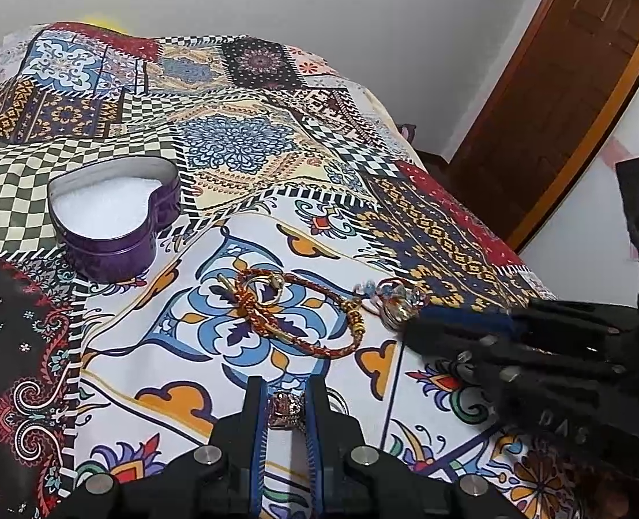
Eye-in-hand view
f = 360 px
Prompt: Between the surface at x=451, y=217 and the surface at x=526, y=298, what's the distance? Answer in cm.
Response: ~12 centimeters.

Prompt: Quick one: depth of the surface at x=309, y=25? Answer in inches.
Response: ~50 inches.

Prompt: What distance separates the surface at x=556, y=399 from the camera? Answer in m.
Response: ~0.09 meters.

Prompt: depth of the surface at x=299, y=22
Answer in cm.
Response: ~125 centimeters.

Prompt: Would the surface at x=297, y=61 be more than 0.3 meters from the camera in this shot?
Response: Yes.

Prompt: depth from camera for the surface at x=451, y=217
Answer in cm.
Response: ~36 centimeters.

